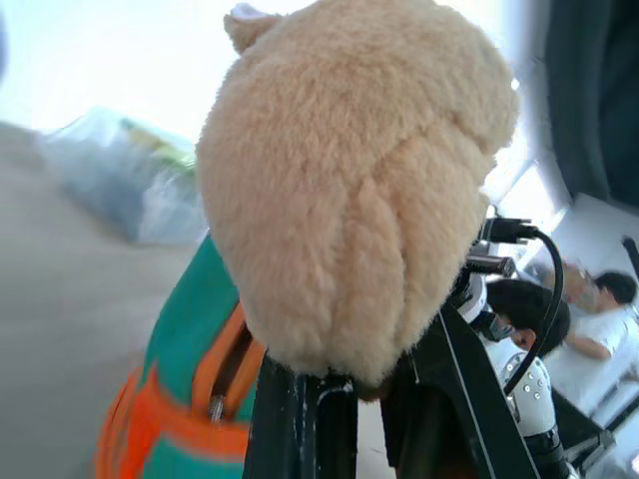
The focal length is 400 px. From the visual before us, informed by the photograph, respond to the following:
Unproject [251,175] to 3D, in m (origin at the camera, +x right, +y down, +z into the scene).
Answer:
(-0.011, -0.010, 0.061)

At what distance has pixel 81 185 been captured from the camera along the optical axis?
522mm

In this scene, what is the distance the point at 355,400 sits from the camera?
0.061 meters

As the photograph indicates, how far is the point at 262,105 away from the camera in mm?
62

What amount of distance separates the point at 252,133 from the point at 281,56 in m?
0.014

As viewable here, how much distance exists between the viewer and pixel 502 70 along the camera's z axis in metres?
0.065

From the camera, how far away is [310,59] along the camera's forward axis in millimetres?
61

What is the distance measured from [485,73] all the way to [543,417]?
13.96 inches

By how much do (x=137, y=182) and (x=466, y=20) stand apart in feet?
1.759

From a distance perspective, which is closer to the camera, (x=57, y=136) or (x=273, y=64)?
(x=273, y=64)

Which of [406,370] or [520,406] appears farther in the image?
[520,406]

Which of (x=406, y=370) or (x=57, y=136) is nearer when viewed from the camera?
(x=406, y=370)

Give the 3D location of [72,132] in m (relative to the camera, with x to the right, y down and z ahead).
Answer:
(-0.334, -0.148, 0.526)

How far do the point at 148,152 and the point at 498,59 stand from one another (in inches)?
22.00

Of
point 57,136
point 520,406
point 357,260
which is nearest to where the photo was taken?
point 357,260

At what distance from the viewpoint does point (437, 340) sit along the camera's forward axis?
0.063 m

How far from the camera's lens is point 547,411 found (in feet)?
1.075

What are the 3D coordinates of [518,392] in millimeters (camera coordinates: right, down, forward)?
(166, 127, 326)

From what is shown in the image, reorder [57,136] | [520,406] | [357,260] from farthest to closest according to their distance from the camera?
[57,136] → [520,406] → [357,260]

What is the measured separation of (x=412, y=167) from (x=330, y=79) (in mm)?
18

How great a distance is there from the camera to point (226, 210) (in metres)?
0.061

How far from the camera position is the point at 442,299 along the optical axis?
6.2cm
